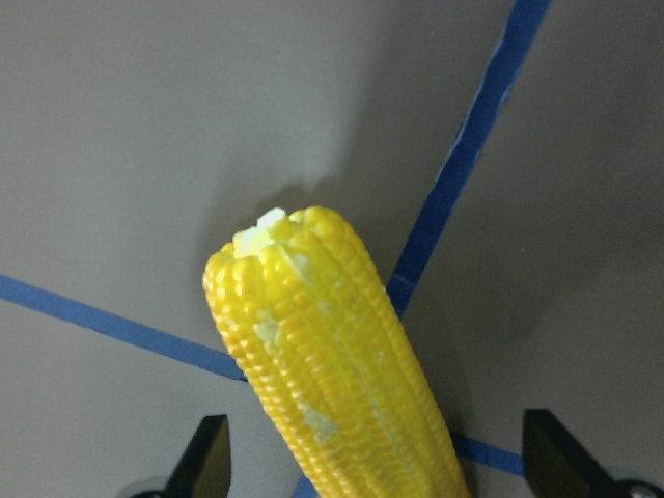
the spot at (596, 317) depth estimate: 177 mm.
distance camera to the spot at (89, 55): 157 mm.
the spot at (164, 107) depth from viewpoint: 161 mm.
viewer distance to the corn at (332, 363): 133 mm.
